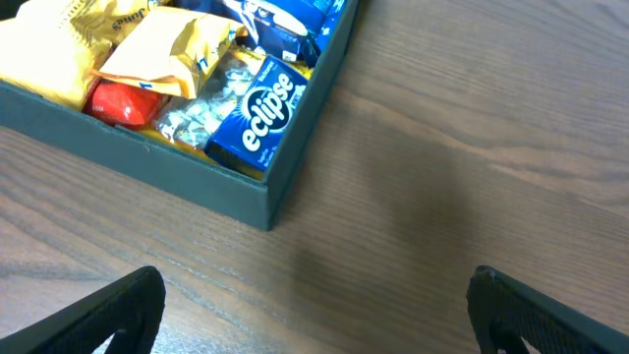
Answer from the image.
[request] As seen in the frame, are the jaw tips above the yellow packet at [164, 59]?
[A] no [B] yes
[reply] [A] no
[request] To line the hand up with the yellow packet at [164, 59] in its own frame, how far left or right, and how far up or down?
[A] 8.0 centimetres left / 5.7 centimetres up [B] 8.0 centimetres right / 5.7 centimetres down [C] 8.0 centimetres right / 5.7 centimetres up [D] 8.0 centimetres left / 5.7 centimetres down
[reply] [A] 8.0 centimetres left / 5.7 centimetres up
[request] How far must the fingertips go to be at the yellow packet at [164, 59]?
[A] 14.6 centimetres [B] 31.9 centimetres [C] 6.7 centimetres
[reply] [A] 14.6 centimetres
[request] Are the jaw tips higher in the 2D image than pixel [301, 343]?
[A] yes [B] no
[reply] [A] yes
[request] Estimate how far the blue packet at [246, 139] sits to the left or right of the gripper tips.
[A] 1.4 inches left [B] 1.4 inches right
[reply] [A] 1.4 inches left
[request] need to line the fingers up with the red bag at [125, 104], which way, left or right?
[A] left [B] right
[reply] [A] left
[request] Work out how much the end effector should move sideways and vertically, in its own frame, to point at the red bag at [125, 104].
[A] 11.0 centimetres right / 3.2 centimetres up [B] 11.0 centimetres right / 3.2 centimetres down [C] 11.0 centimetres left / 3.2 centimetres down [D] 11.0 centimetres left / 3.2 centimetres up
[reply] [D] 11.0 centimetres left / 3.2 centimetres up
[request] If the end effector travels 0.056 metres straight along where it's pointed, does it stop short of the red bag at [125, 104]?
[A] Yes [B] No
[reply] [A] Yes
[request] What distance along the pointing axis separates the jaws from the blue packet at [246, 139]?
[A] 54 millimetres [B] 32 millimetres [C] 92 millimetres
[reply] [C] 92 millimetres
